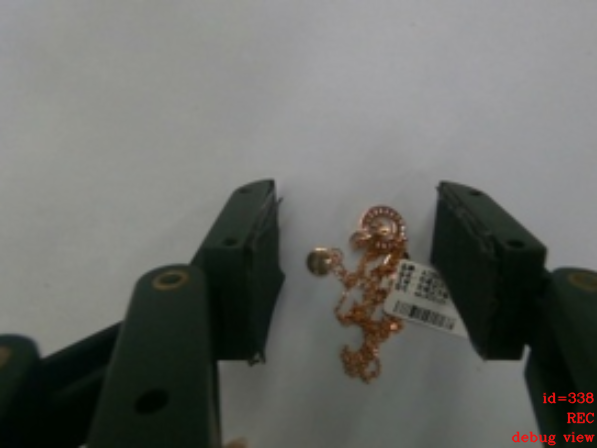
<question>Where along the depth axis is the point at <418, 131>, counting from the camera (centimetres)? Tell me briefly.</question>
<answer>The distance from the camera to the point at <418, 131> is 11.5 centimeters.</answer>
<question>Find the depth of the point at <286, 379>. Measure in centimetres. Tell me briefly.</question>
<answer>The estimated depth of the point at <286, 379> from the camera is 10.8 centimeters.</answer>
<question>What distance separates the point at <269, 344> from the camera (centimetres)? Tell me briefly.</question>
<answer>The distance from the camera to the point at <269, 344> is 10.9 centimeters.</answer>
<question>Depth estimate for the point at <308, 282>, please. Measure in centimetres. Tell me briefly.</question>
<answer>Along the camera's viewing axis, the point at <308, 282> is 11.1 centimeters out.</answer>
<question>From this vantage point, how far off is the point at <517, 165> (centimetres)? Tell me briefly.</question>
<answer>In this image, the depth of the point at <517, 165> is roughly 11.3 centimeters.</answer>
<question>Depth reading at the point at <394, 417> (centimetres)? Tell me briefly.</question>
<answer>The camera is separated from the point at <394, 417> by 10.6 centimeters.</answer>
